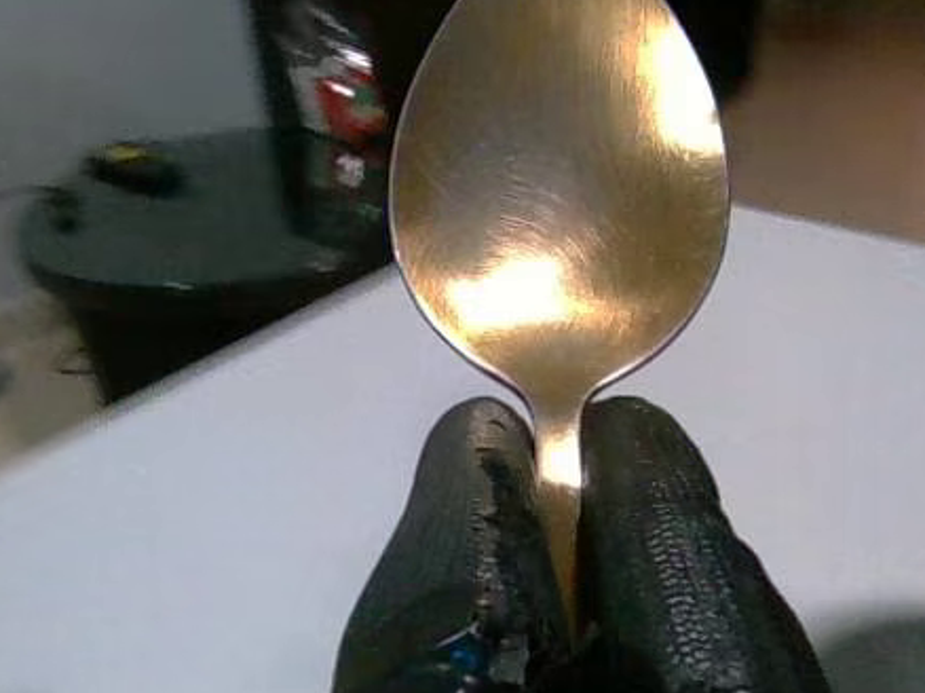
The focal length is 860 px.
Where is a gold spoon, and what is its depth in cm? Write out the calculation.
Pixel: (558, 170)
Endpoints: (389, 203), (685, 325)
Size in pixels = √((685 − 389)² + (325 − 203)²) = 320 px
Real size ≈ 4.2 cm
Depth = focal length × real size ÷ size in pixels = 860 × 4.2 ÷ 320 = 11.3 cm
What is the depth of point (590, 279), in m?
0.11
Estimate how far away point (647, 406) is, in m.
0.10
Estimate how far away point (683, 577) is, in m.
0.06
